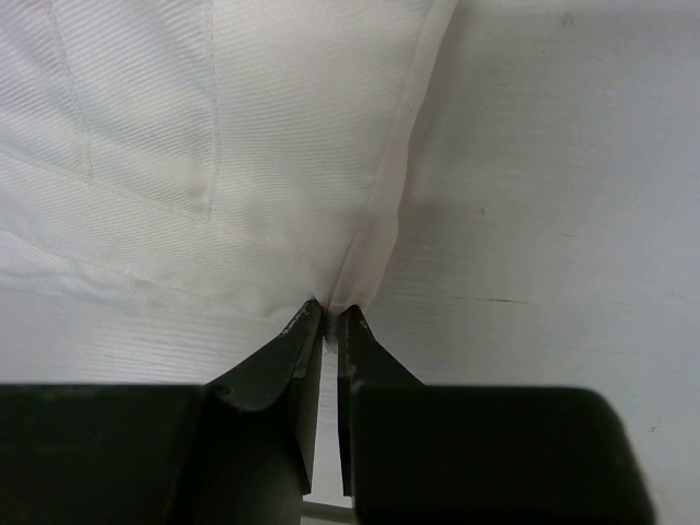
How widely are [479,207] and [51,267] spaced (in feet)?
0.507

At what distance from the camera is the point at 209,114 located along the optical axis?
116 mm

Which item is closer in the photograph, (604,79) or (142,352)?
(604,79)

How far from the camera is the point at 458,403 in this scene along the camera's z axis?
3.4 centimetres

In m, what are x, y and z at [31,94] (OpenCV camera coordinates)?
(-0.090, -0.049, 0.120)

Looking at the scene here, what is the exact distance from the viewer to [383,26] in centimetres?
9.7

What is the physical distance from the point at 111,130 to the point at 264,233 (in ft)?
0.173

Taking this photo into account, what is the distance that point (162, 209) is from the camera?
0.449ft

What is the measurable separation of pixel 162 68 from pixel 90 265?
0.267 ft

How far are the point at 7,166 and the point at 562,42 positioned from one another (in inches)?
6.42

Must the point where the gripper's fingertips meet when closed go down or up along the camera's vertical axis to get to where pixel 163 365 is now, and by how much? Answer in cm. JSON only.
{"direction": "down", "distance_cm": 2.6}

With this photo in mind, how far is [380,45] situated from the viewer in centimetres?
10.0

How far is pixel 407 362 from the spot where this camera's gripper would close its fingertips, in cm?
3.5

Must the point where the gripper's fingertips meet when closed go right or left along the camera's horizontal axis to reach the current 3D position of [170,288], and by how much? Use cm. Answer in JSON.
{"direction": "left", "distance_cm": 6.0}

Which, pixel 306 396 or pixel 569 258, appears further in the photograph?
pixel 569 258

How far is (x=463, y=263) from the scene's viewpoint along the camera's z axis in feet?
0.433

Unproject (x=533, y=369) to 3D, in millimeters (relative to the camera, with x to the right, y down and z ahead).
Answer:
(66, 36, 153)

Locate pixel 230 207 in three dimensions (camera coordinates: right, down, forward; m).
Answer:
(-0.037, -0.019, 0.133)

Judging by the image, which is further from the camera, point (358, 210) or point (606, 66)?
point (358, 210)

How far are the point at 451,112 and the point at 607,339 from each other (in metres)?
0.093

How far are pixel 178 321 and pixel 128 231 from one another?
0.042 m

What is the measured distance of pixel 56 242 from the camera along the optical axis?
151mm

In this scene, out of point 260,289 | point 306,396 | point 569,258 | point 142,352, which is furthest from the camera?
point 142,352

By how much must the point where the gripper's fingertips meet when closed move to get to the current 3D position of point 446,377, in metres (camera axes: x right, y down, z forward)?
(0.043, 0.025, 0.013)

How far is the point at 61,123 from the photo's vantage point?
0.124m

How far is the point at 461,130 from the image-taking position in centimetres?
10.9

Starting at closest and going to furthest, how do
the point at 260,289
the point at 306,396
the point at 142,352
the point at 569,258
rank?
the point at 306,396
the point at 569,258
the point at 260,289
the point at 142,352
